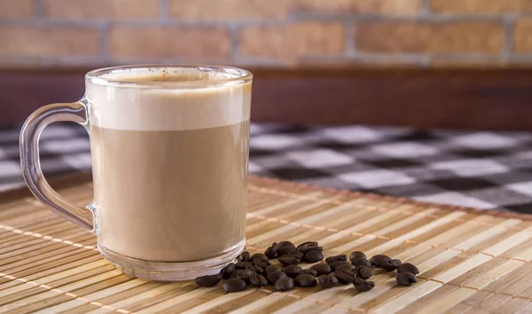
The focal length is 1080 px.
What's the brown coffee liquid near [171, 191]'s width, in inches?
2.8 inches.

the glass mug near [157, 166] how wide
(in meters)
0.106 meters.

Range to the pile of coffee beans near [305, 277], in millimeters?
514 millimeters.

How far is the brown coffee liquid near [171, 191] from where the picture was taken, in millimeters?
515 millimeters.

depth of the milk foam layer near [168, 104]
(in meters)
0.505 meters.

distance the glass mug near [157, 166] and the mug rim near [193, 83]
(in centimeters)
4.3 centimeters.

